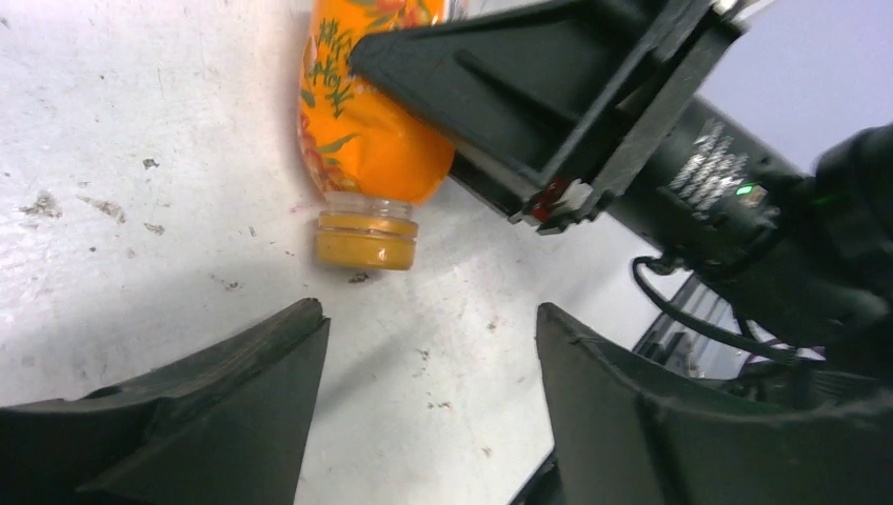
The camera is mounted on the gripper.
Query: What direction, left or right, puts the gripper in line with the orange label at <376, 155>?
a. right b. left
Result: b. left
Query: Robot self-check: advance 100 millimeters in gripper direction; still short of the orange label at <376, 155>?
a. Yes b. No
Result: b. No
